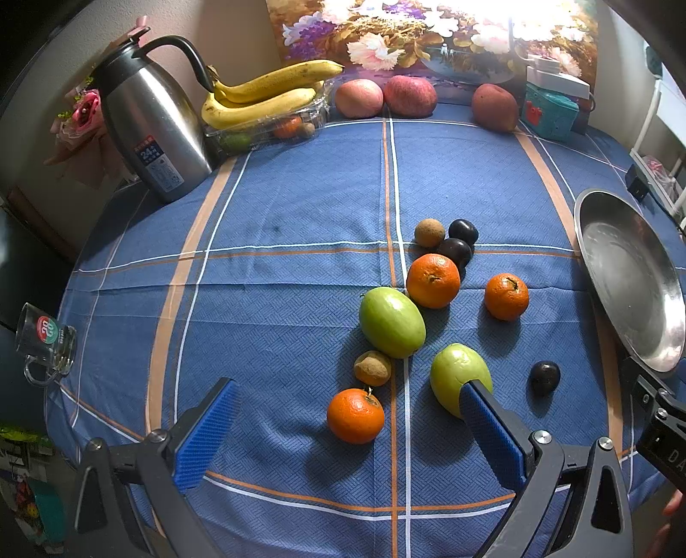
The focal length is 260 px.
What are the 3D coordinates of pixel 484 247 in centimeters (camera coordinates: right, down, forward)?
(12.4, -5.0, 21.0)

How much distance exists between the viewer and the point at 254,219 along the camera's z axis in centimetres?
25.9

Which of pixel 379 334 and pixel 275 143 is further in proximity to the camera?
pixel 275 143

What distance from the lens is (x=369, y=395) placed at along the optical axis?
15.6cm

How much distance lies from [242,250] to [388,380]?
18.5 centimetres

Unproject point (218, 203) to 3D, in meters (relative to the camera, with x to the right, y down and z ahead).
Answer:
(-0.162, -0.125, 0.286)

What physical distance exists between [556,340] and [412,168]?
228 millimetres

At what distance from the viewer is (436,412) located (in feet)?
0.536

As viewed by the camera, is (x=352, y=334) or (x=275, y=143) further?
(x=275, y=143)

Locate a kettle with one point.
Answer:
[150, 129]

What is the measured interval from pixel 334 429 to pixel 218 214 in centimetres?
26.7

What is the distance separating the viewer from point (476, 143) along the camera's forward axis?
27.0cm

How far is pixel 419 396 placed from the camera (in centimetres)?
17.1

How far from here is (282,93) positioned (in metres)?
0.283

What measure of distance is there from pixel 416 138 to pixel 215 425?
35.4cm

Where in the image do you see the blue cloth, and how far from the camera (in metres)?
(279, 301), 0.216 metres

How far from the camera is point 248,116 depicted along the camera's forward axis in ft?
0.886

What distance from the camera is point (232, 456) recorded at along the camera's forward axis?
16.6 centimetres

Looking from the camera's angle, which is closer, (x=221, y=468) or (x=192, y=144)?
(x=221, y=468)
